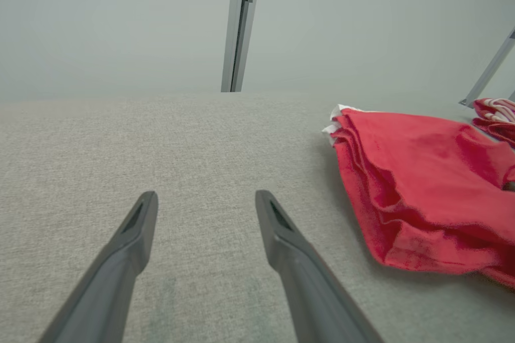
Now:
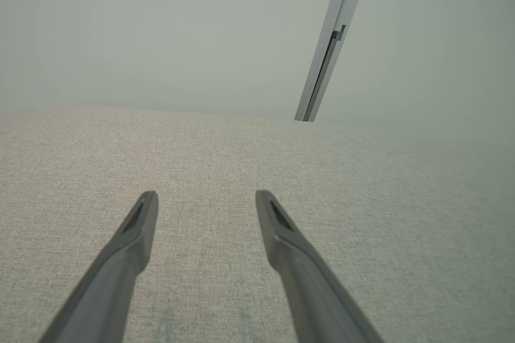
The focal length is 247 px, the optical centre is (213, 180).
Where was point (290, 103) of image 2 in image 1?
[213, 74]
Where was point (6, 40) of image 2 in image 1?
out of view
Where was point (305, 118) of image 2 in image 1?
[232, 88]
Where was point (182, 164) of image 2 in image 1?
[61, 160]
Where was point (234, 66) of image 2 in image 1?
[143, 38]
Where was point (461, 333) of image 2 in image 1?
[384, 303]
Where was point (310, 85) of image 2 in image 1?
[230, 53]
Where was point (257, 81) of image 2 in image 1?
[173, 54]
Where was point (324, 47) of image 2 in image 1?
[238, 11]
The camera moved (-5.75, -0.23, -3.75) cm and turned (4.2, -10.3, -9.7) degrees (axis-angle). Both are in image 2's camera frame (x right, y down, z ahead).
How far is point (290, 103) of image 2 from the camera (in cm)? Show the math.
Match in image 1: (213, 74)
Lens distortion: small
Corrected for the turn = (213, 74) rotated by (-4.2, 10.3, 9.7) degrees = (273, 98)
Parallax in x = 273 - 290 = -17 px
Pixels from centre = 273 - 213 = 60 px
Depth = (focal length × move right - pixels from centre × move ahead) / parallax = (247 × (-5.75) - 60 × (-3.75)) / (-17) = (-1420.25 - (-225)) / (-17) = -1195.25 / (-17) = 70.3 cm
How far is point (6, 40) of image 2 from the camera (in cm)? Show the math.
Match in image 1: out of view, so can't triangulate
Estimated depth ≈ 57.9 cm
